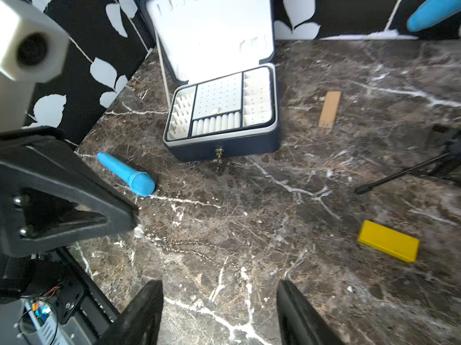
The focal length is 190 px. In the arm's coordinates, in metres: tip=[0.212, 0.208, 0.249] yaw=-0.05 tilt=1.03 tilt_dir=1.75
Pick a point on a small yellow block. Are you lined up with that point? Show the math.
Small yellow block: pixel (398, 245)
Spot straight below the gripper: (271, 294)
Offset right in the picture ≈ 0.171 m
Offset up in the picture ≈ 0.055 m
Picture right, in the arm's axes = (cos(yaw), sin(yaw)) = (cos(-0.05), sin(-0.05)) = (0.999, -0.050)
Picture up, in the arm's axes = (-sin(yaw), cos(yaw)) = (0.050, 0.999)
Move = offset right · picture right + offset up · picture up = 0.171 · (0.999, -0.050) + 0.055 · (0.050, 0.999) = (0.174, 0.046) m
Target = tip + move = (0.212, 0.208) + (0.174, 0.046) = (0.386, 0.254) m
Length of the move = √(0.174² + 0.046²) = 0.180 m
Lined up (within 0.02 m)? 0.180 ≥ 0.02, so no
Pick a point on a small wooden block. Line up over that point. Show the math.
Small wooden block: pixel (333, 95)
Spot straight below the gripper: (271, 294)
Offset right in the picture ≈ 0.161 m
Offset up in the picture ≈ 0.321 m
Picture right, in the arm's axes = (cos(yaw), sin(yaw)) = (cos(-0.05), sin(-0.05)) = (0.999, -0.050)
Picture up, in the arm's axes = (-sin(yaw), cos(yaw)) = (0.050, 0.999)
Move = offset right · picture right + offset up · picture up = 0.161 · (0.999, -0.050) + 0.321 · (0.050, 0.999) = (0.177, 0.313) m
Target = tip + move = (0.212, 0.208) + (0.177, 0.313) = (0.389, 0.521) m
Length of the move = √(0.177² + 0.313²) = 0.360 m
Lined up before moving (within 0.02 m)? 0.360 ≥ 0.02, so no
